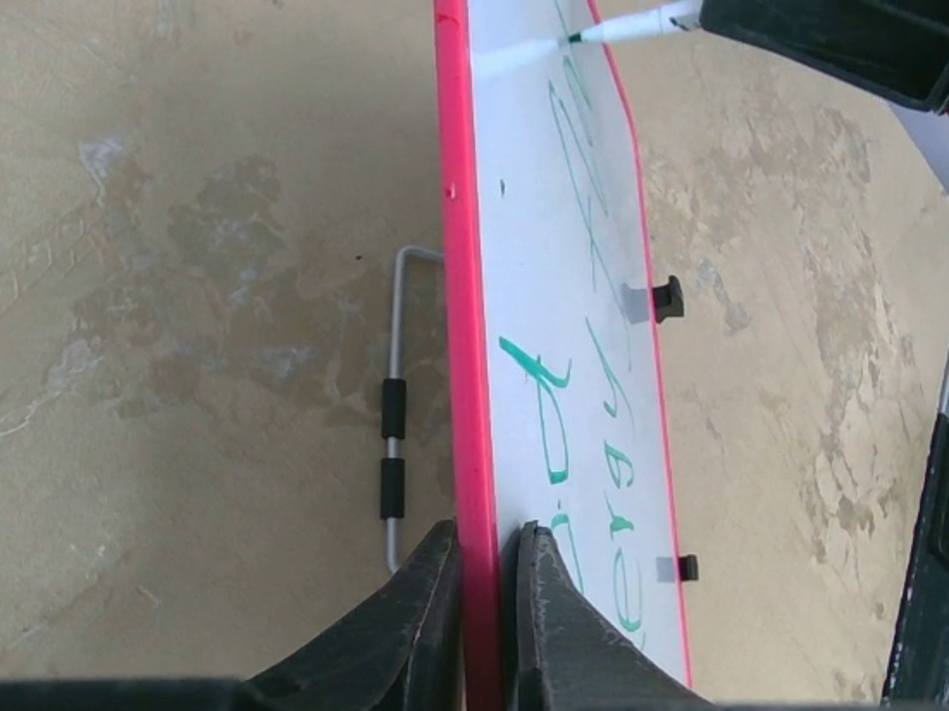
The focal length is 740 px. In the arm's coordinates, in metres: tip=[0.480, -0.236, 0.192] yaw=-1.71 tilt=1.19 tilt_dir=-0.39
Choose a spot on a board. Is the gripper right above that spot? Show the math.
Board: at (552, 207)
Spot straight below the gripper: (269, 580)
Gap right in the image ~ 0.026 m
Gap up in the image ~ 0.094 m
Image right, in the arm's axes = (cos(yaw), sin(yaw)) = (cos(-1.71), sin(-1.71)) = (-0.139, -0.990)
Image up, in the arm's axes = (-sin(yaw), cos(yaw)) = (0.990, -0.139)
Move = gap right * image right + gap up * image up = 0.026 * (-0.139, -0.990) + 0.094 * (0.990, -0.139) = (0.089, -0.039) m
Target = tip + move = (0.480, -0.236) + (0.089, -0.039) = (0.569, -0.275) m
Distance to move = sqrt(0.089**2 + (-0.039)**2) = 0.097 m
Lined up (within 0.02 m)? 0.097 >= 0.02, so no
